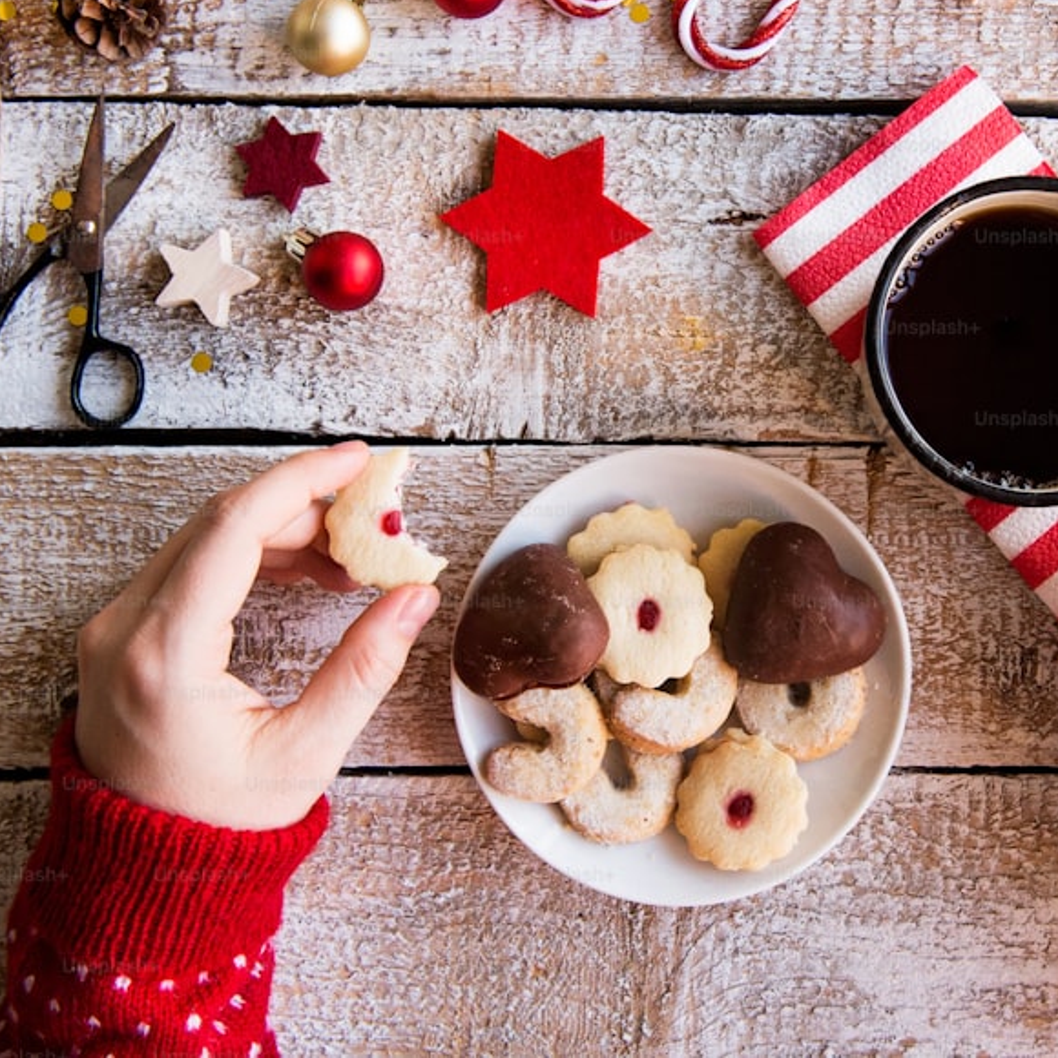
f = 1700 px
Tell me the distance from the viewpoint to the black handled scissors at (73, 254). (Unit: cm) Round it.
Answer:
60 centimeters.
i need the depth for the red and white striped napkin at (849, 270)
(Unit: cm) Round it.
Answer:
60 centimeters.
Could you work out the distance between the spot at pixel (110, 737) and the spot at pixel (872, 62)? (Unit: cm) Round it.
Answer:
35 centimeters.
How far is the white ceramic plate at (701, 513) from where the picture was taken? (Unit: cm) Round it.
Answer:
60 centimeters.
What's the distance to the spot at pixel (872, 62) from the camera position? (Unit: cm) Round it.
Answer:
62 centimeters.
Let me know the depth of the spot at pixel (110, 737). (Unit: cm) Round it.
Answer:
55 centimeters.
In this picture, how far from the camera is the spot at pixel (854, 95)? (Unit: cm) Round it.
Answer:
62 centimeters.
